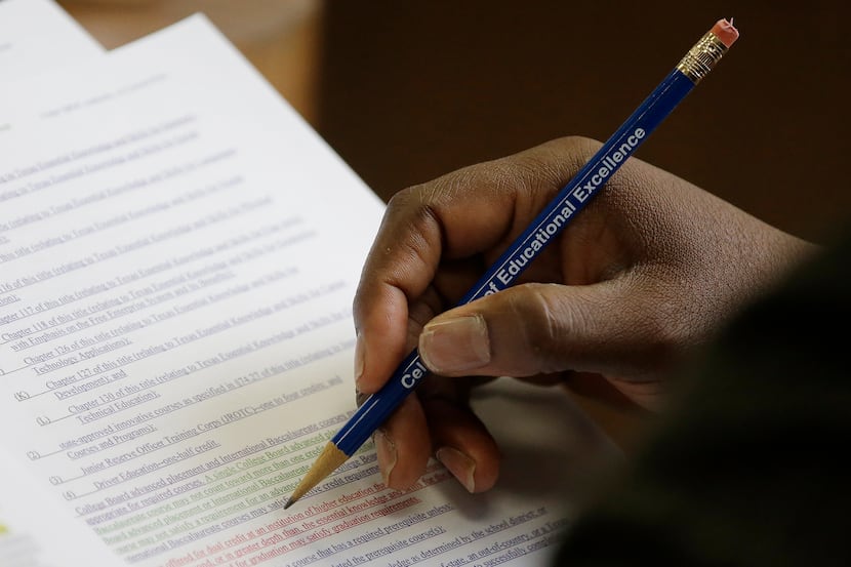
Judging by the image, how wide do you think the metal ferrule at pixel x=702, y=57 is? The breadth of the metal ferrule at pixel x=702, y=57 is about 7 millimetres.
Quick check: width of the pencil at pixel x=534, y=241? The physical width of the pencil at pixel x=534, y=241 comes out to 7 millimetres.
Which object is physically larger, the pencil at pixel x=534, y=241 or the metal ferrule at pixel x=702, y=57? The larger object between the metal ferrule at pixel x=702, y=57 and the pencil at pixel x=534, y=241 turns out to be the pencil.
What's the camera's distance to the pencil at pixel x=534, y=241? Along the camera's viewing axis, the pencil at pixel x=534, y=241 is 476 millimetres out.
